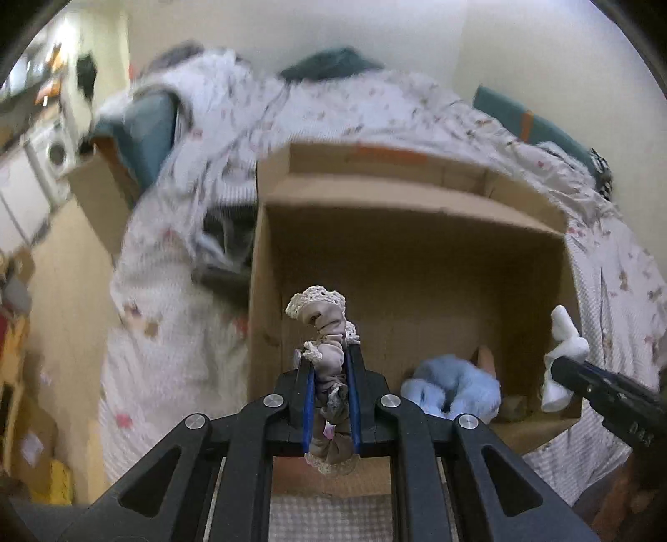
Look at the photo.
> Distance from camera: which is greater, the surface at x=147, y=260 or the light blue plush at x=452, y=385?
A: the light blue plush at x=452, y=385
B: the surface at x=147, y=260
B: the surface at x=147, y=260
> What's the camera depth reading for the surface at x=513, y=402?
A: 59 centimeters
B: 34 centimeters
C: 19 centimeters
C: 19 centimeters
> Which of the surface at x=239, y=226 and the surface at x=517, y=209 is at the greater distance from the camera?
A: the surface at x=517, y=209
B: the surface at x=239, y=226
B: the surface at x=239, y=226
